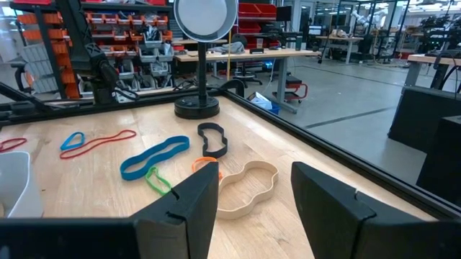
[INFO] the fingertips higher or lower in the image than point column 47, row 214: higher
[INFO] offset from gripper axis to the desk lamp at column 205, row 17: left 6.3 cm and up 10.3 cm
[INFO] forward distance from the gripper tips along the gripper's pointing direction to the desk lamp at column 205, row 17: 41.5 cm
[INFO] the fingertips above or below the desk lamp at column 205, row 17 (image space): below
